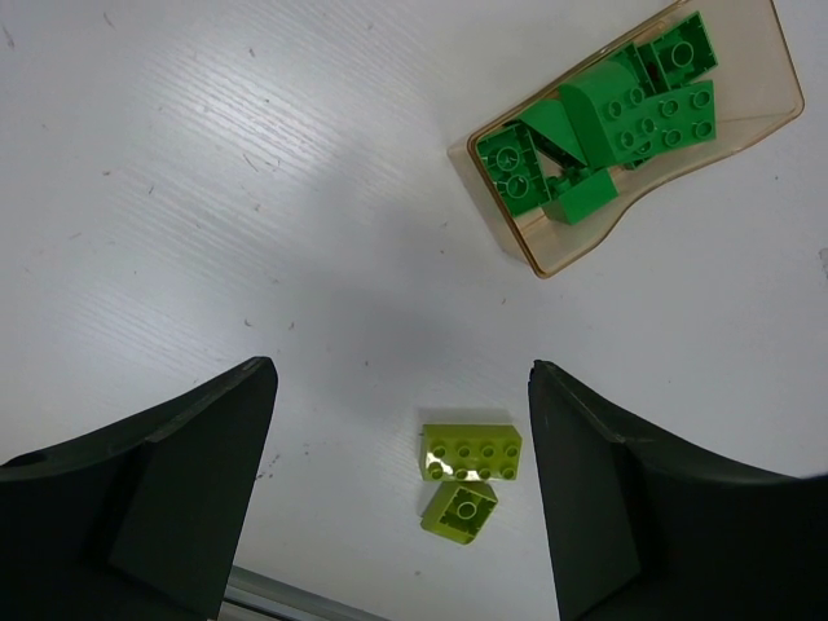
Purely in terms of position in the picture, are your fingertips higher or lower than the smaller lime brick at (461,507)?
higher
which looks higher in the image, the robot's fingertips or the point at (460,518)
the robot's fingertips
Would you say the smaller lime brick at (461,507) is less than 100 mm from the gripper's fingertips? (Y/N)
N
